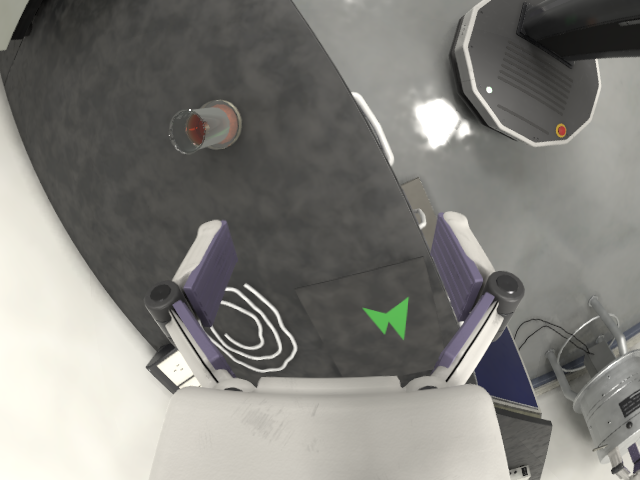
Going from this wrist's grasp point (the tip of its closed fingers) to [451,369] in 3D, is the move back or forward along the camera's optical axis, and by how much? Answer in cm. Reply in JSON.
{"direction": "back", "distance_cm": 6.4}

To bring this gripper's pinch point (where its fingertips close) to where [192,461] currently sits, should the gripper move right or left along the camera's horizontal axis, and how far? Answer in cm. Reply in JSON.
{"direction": "left", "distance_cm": 3.0}

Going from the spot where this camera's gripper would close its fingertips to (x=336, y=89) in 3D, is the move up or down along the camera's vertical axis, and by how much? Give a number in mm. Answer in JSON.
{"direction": "up", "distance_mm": 191}

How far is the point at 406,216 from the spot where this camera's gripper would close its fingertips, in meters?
0.294

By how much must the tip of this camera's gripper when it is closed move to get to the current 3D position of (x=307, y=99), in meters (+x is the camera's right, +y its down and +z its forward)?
(-0.022, -0.182, 0.219)

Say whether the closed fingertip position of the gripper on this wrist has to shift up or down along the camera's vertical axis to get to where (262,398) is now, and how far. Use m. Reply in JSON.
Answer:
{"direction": "down", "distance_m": 0.034}

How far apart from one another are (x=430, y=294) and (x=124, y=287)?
0.670m

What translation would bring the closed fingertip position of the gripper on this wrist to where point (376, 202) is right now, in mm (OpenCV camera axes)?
(73, -50, 267)

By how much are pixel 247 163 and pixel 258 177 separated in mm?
26

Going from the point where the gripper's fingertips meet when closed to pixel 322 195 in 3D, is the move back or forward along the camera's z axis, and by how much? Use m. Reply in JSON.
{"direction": "forward", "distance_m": 0.277}

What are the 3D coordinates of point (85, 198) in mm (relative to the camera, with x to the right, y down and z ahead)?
(-519, -92, 502)

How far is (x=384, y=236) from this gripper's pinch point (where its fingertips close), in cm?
30.1

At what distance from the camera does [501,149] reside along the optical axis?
1.009 metres

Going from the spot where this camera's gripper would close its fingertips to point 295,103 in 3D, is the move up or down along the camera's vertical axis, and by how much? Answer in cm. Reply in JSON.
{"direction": "up", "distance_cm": 17.9}

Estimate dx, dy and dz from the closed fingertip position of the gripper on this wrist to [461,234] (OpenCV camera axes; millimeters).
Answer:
(51, 0, -26)

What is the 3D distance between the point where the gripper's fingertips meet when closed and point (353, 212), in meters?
0.286

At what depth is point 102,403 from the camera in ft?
1.594

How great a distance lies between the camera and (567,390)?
3.650 ft

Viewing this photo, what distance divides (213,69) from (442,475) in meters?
0.459

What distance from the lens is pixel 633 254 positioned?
102.0cm
